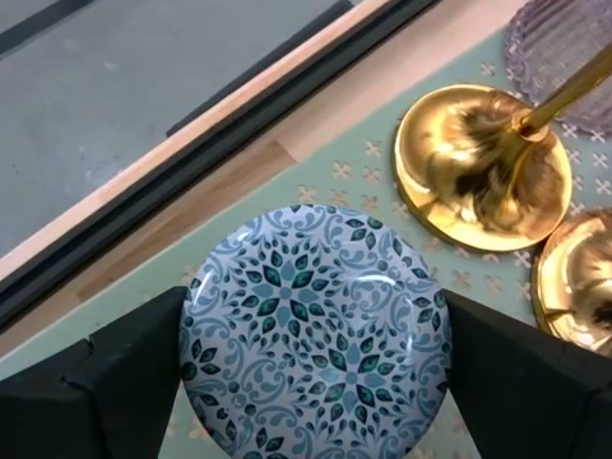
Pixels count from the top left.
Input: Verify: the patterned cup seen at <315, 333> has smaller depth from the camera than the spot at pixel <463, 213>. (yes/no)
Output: yes
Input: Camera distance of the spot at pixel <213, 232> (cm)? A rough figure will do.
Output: about 14 cm
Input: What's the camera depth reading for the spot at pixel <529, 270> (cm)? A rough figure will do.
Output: about 15 cm
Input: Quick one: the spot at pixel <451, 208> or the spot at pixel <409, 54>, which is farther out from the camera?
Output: the spot at pixel <409, 54>
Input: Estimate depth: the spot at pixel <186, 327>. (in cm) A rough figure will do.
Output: about 9 cm
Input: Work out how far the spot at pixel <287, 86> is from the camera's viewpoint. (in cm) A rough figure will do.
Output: about 30 cm
